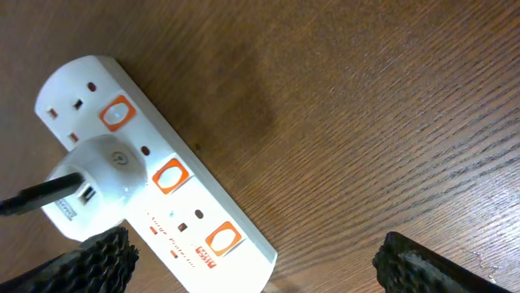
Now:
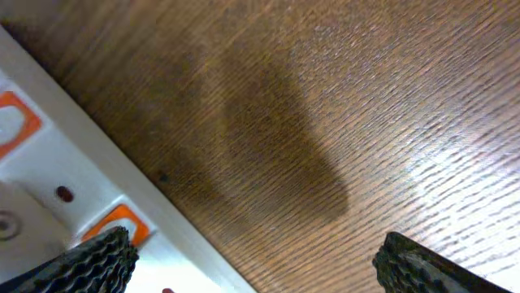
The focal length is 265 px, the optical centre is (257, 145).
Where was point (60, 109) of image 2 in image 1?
[144, 106]
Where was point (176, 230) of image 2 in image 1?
[205, 178]
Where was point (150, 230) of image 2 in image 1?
[190, 175]
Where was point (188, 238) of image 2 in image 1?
[212, 184]
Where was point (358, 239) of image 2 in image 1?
[321, 190]
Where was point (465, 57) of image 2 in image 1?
[375, 68]
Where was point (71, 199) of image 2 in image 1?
[148, 154]
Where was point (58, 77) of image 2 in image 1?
[143, 89]
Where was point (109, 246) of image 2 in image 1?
on the gripper
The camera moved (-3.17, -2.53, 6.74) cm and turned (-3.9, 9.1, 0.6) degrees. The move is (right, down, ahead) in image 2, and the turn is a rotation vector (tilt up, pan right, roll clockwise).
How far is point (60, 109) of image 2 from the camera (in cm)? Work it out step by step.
Same point in image 1: (144, 106)
Lens distortion: small
Corrected for the turn = (144, 106) rotated by (3.9, -9.1, -0.6) degrees = (88, 85)
Parallax in x = 88 - 60 = 28 px
Pixels from centre = 88 - 257 = -169 px
Depth = (focal length * move right - pixels from centre * move ahead) / parallax = (265 * (-3.17) - (-169) * 6.74) / 28 = (-840.05 - (-1139.06)) / 28 = 299.01 / 28 = 10.7 cm
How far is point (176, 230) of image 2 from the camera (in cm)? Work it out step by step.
Same point in image 1: (205, 178)
Lens distortion: small
Corrected for the turn = (205, 178) rotated by (3.9, -9.1, -0.6) degrees = (160, 162)
Parallax in y = 162 - 230 = -68 px
Pixels from centre = 162 - 145 = 17 px
Depth = (focal length * move down - pixels from centre * move ahead) / parallax = (265 * (-2.53) - 17 * 6.74) / (-68) = (-670.45 - 114.58) / (-68) = -785.03 / (-68) = 11.5 cm
